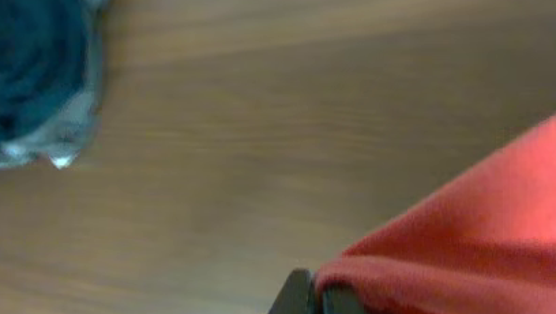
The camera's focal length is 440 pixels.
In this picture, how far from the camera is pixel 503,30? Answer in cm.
30.0 centimetres.
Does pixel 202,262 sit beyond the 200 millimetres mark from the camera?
Yep.
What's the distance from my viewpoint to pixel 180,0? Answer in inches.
19.8 inches.
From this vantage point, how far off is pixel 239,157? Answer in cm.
40.7 centimetres.
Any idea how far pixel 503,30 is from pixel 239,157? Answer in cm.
24.2 centimetres.
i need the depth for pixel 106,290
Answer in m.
0.463 metres.
